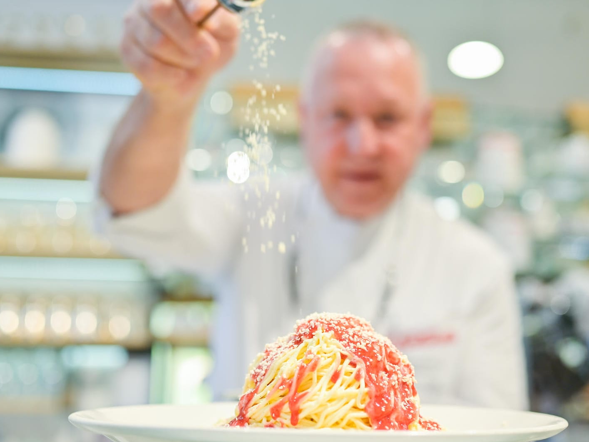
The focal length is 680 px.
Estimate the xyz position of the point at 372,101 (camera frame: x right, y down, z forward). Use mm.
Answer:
(191, -291, 1655)

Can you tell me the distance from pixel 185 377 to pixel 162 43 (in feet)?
9.15

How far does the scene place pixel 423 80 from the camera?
1911mm

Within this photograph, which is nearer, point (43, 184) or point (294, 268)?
point (294, 268)

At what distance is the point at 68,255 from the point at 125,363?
0.64m

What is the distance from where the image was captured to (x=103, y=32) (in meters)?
3.78

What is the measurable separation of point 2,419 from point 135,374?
965 mm

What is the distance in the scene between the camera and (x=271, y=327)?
1.80m

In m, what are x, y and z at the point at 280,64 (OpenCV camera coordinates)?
(-0.09, -1.05, 4.57)

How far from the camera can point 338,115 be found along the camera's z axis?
65.6 inches

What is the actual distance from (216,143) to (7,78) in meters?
1.28

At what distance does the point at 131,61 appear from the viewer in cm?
106

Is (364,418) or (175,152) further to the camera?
(175,152)

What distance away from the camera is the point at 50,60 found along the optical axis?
3663 millimetres

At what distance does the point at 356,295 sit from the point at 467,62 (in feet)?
10.6

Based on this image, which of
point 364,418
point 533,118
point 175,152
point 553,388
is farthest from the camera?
point 533,118

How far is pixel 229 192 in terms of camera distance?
1931 mm

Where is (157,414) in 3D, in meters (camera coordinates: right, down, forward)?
(-0.15, 0.21, 0.74)

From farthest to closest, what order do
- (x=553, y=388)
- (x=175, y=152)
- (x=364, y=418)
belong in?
(x=553, y=388)
(x=175, y=152)
(x=364, y=418)

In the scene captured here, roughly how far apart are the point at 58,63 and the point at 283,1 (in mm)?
1691

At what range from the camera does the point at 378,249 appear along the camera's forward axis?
1.83 metres

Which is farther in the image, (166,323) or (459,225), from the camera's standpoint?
(166,323)

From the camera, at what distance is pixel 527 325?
3597mm
